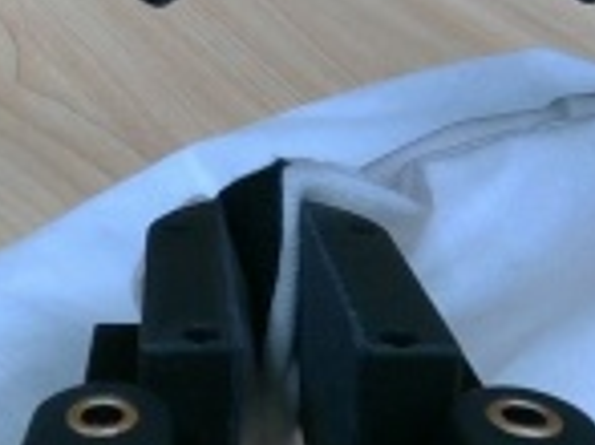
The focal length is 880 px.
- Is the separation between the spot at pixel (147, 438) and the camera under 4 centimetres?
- no
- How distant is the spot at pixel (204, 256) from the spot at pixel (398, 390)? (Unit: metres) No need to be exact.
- Best guess: 0.03 metres.
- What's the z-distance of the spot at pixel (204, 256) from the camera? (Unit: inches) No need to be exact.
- That's 4 inches.
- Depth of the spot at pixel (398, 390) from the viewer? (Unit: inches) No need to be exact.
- The depth is 3 inches.
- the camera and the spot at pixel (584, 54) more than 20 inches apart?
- no
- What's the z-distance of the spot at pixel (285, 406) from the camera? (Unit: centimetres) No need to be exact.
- Its depth is about 11 centimetres.
